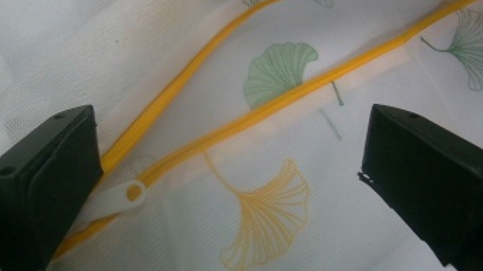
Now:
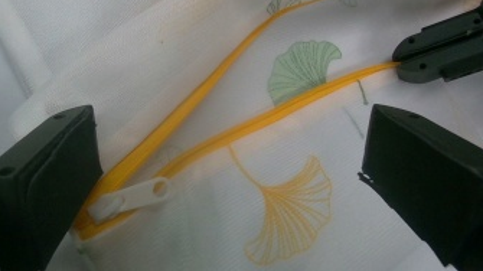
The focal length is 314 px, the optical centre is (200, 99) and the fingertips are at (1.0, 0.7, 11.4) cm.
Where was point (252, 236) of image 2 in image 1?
[227, 243]
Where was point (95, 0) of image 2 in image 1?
[61, 9]
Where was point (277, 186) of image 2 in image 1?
[253, 191]
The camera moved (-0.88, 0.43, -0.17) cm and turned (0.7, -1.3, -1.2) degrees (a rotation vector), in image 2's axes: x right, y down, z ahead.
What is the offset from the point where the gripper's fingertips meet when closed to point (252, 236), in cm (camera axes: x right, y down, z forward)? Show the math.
Match in image 1: (227, 243)
Lens distortion: small
Without the rotation = (227, 243) rotated by (-0.7, 1.3, 1.2) degrees = (231, 249)
Parallax in x = 231 - 252 = -21 px
Pixels from centre = 231 - 200 = 31 px
Depth = (focal length · move right - pixels from centre · move ahead) / parallax = (314 · (-0.88) - 31 · (-0.17)) / (-21) = (-276.32 - (-5.27)) / (-21) = -271.05 / (-21) = 12.9 cm
Right of the camera = (x - centre x) · depth / focal length = (252 - 200) · 12.9 / 314 = 2.1 cm
Down from the camera = (y - centre y) · depth / focal length = (236 - 99) · 12.9 / 314 = 5.6 cm
From the fingertips = (right, down, depth) - fingertips = (2.1, 5.6, 12.9) - (1.0, 0.7, 11.4) = (1.1, 4.9, 1.5) cm
Between the fingers? no
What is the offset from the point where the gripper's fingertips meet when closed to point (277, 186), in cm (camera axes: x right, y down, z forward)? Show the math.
Match in image 1: (253, 191)
Lens distortion: small
Without the rotation = (253, 191) rotated by (-0.7, 1.3, 1.2) degrees = (259, 197)
Parallax in x = 259 - 277 = -18 px
Pixels from centre = 259 - 200 = 59 px
Depth = (focal length · move right - pixels from centre · move ahead) / parallax = (314 · (-0.88) - 59 · (-0.17)) / (-18) = (-276.32 - (-10.03)) / (-18) = -266.29 / (-18) = 14.8 cm
Right of the camera = (x - centre x) · depth / focal length = (277 - 200) · 14.8 / 314 = 3.6 cm
Down from the camera = (y - centre y) · depth / focal length = (186 - 99) · 14.8 / 314 = 4.1 cm
From the fingertips = (right, down, depth) - fingertips = (3.6, 4.1, 14.8) - (1.0, 0.7, 11.4) = (2.6, 3.4, 3.4) cm
Between the fingers? no
